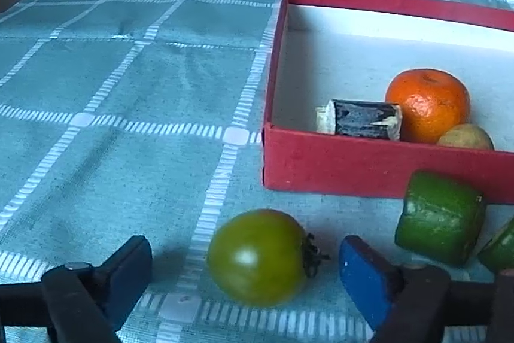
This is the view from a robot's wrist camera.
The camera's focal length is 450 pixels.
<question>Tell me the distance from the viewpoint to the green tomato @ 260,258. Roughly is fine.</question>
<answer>about 13 cm</answer>
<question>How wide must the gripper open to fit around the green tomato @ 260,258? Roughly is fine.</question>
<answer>about 3 cm</answer>
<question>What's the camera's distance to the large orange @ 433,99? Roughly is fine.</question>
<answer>about 20 cm</answer>
